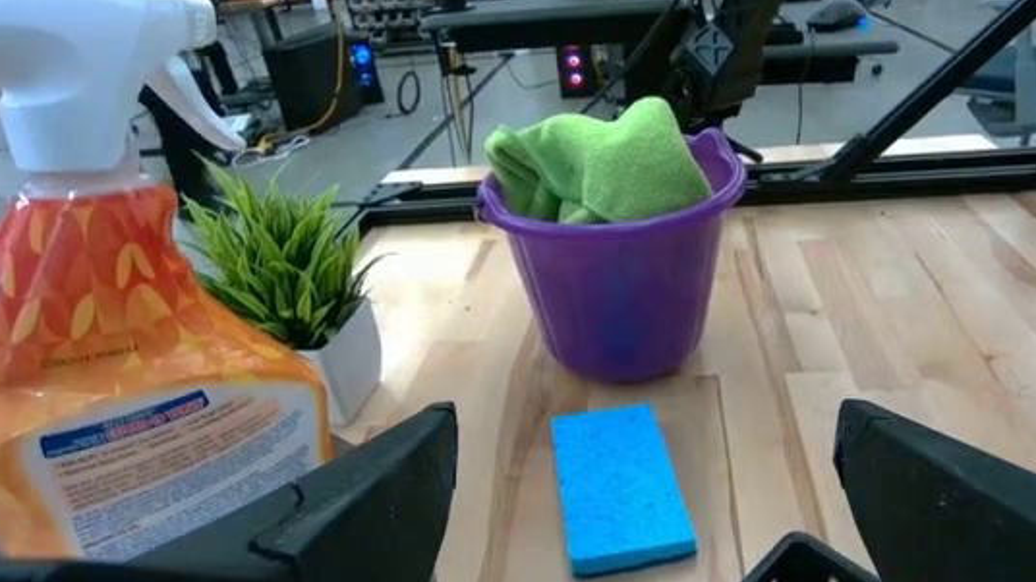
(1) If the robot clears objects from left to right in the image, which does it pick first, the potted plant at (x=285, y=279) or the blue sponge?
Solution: The potted plant
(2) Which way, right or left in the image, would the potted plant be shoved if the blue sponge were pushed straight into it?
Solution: Left
